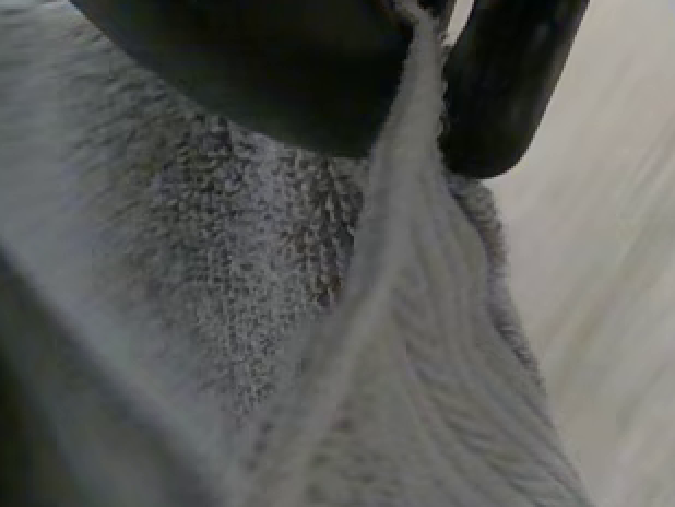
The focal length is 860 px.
Operator: Give an estimate of the distance between the spot at [577, 195] and the spot at [667, 132]. Use centimeters. Number only.
Robot: 8.7
Operator: Can you measure the spot at [588, 167] to the spot at [656, 486] in centimeters? Number only.
Robot: 25.6
Operator: Could you figure out which of the spot at [577, 195] and the spot at [656, 486] is farther away?
Robot: spot at [577, 195]
Operator: Estimate how far from the lens the spot at [667, 132] is. Use centimeters. Number only.
Robot: 65.1
Operator: depth from camera for the spot at [643, 374]
Use centimeters. Number only.
Robot: 59.2
Operator: How far does the camera sit from the spot at [588, 167] in centimeters? Number only.
Robot: 67.4
